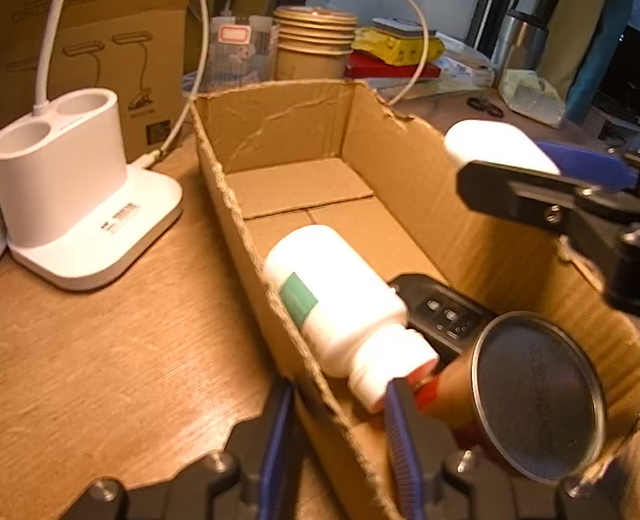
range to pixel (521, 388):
0.093 meters
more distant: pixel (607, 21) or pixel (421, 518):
pixel (607, 21)
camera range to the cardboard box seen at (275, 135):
0.260 meters
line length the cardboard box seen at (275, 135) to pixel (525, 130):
0.398 meters
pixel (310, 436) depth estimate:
0.132 meters
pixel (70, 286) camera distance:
0.169 meters
